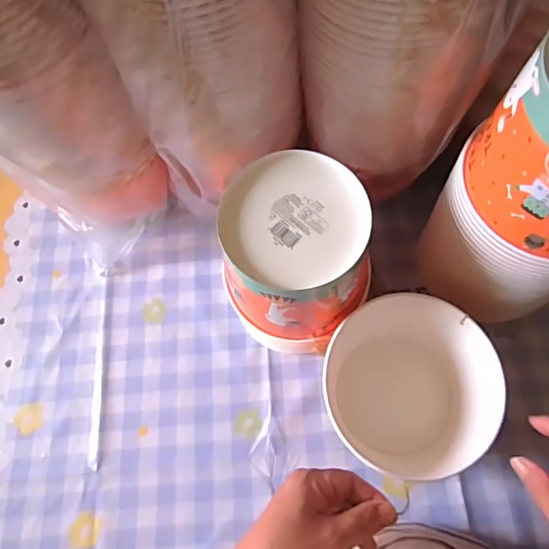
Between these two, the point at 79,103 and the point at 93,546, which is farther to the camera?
the point at 93,546

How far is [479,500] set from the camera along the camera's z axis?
0.52m

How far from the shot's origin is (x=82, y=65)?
1.289 feet

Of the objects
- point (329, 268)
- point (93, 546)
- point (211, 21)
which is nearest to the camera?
point (211, 21)

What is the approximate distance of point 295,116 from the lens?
491 millimetres

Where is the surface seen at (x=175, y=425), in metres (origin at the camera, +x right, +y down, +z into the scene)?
(-0.117, 0.178, 0.575)

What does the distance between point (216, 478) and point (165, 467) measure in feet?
0.20

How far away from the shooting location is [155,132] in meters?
0.43

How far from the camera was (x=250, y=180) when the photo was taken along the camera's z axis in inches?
16.53

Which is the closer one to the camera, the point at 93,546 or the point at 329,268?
the point at 329,268

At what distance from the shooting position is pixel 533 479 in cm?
35.9

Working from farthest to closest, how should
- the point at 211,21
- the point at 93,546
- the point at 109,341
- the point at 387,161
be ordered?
the point at 109,341 → the point at 93,546 → the point at 387,161 → the point at 211,21

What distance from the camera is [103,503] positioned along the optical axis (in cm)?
55.3

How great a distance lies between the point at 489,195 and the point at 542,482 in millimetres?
222

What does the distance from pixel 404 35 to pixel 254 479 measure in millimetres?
474

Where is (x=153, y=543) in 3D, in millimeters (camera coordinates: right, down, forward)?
(-131, 291, 536)

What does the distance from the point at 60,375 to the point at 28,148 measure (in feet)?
0.98

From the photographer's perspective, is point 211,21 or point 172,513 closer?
point 211,21

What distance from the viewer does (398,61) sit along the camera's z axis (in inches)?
13.91

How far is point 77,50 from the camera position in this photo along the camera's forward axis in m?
0.38

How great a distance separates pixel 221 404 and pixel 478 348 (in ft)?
0.99

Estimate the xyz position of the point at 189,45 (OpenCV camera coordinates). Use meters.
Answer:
(-0.059, -0.160, 0.321)

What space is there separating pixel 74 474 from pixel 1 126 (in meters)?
0.39
